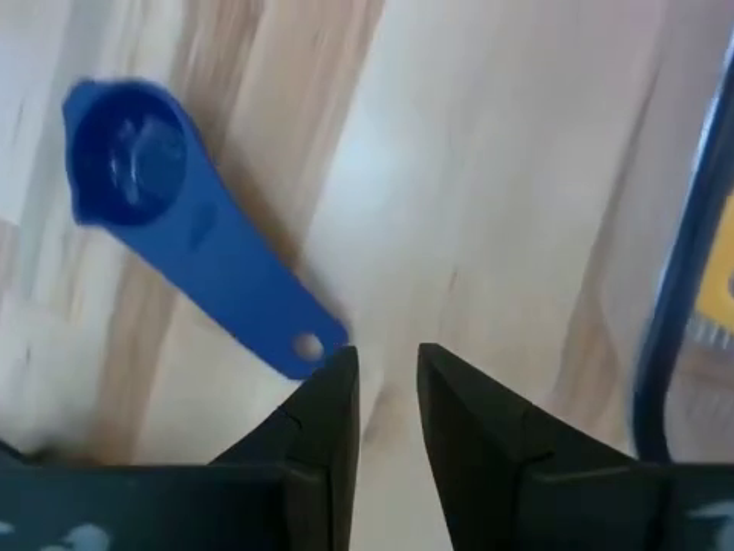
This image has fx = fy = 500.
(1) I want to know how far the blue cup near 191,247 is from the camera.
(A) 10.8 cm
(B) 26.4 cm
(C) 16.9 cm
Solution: C
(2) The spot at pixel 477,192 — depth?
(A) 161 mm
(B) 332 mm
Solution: A
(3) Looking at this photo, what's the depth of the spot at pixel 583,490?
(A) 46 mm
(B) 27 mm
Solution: A
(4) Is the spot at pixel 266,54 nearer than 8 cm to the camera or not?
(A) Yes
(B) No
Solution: B
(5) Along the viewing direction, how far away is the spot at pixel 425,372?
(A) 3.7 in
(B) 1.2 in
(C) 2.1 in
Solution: A
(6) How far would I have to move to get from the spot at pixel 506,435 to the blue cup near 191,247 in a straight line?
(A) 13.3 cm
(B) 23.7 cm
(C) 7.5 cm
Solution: A
